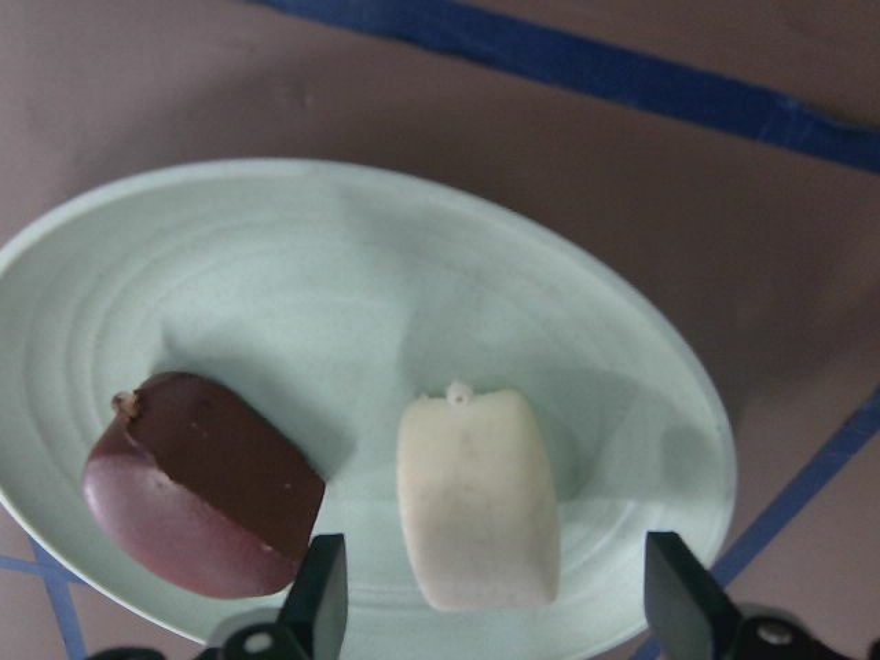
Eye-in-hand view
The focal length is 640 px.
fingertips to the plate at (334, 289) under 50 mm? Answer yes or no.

No

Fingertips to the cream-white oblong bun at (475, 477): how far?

The gap is 2.7 cm.

